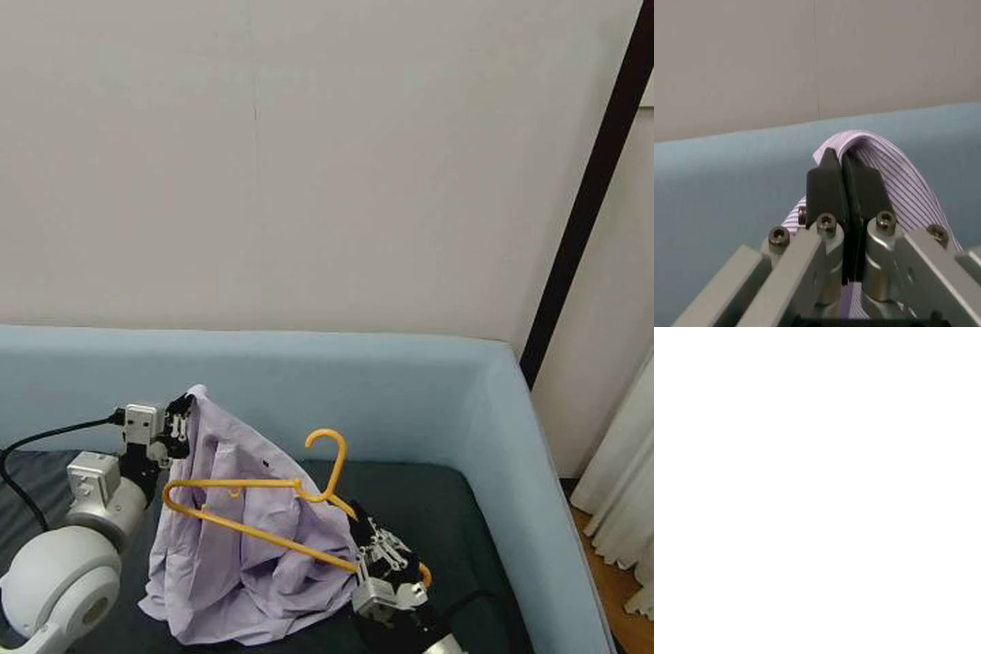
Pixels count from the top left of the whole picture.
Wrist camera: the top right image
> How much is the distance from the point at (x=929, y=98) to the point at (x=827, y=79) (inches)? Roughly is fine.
About 12 inches.
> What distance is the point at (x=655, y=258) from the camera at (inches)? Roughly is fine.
About 23 inches.
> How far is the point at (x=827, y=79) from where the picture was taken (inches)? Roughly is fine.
About 26 inches.
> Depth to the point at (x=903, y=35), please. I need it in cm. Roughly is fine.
About 63 centimeters.
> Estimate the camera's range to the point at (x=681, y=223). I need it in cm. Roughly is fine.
About 57 centimeters.
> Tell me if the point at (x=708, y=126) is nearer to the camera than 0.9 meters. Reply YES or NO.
YES.
